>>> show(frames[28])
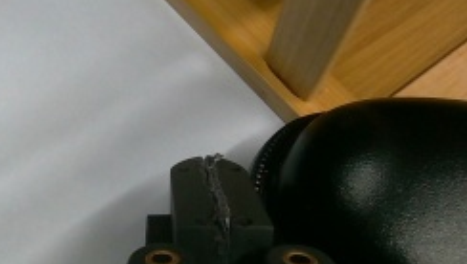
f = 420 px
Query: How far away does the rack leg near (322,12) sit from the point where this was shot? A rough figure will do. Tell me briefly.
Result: Depth: 0.12m.
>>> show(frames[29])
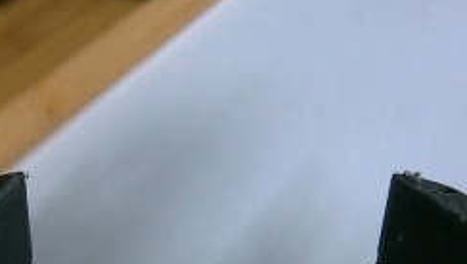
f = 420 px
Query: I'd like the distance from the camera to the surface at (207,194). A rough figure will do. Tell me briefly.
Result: It's about 0.17m away.
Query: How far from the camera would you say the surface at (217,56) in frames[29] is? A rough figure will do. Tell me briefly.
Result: About 0.21m.
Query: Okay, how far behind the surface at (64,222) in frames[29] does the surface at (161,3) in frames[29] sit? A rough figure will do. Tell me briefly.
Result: About 0.06m further away.
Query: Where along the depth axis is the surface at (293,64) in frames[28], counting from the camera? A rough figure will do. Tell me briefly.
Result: Approximately 0.14m.
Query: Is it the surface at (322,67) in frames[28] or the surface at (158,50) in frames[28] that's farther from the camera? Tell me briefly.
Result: the surface at (158,50) in frames[28]
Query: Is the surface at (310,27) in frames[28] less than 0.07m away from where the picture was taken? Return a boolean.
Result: false
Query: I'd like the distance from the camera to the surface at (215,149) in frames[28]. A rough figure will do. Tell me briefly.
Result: Depth: 0.14m.
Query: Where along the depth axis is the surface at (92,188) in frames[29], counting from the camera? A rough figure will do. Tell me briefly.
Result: Looks like 0.16m.
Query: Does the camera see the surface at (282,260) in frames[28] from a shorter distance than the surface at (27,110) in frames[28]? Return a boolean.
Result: true
